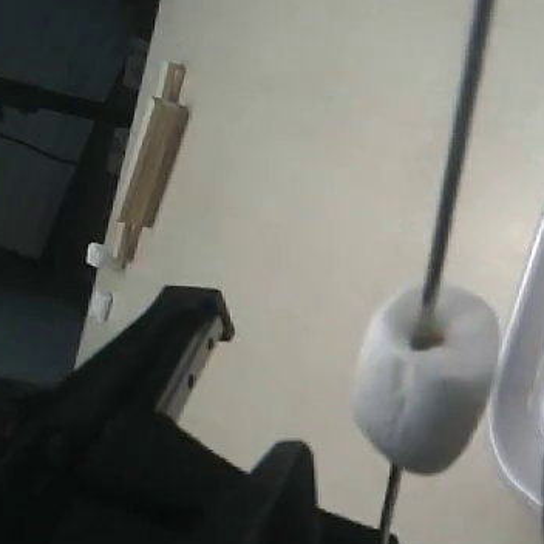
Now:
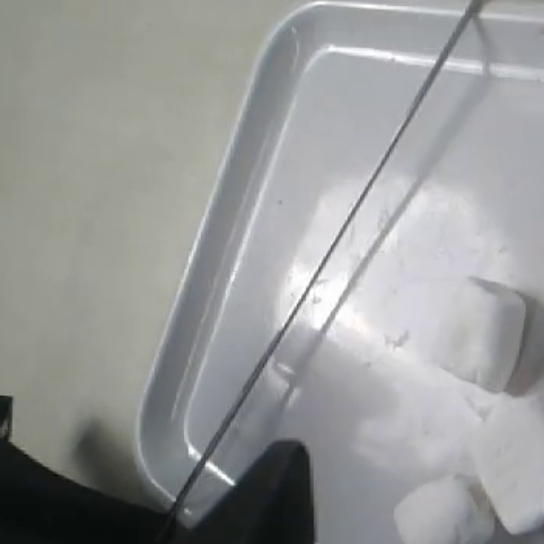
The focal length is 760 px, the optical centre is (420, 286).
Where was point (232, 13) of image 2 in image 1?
out of view
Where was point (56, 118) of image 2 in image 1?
[377, 87]
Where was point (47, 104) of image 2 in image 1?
[367, 74]
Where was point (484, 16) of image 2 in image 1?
out of view
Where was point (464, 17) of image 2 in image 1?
out of view
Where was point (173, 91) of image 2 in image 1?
[508, 39]
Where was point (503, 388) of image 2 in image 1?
out of view
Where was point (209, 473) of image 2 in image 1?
out of view
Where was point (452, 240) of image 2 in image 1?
out of view
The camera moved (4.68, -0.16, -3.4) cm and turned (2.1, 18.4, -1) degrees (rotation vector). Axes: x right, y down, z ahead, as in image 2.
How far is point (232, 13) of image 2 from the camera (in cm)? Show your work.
Same point in image 1: out of view, so can't triangulate
Estimated depth ≈ 32.0 cm
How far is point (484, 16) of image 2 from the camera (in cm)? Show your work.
Same point in image 1: out of view, so can't triangulate
Estimated depth ≈ 23.2 cm
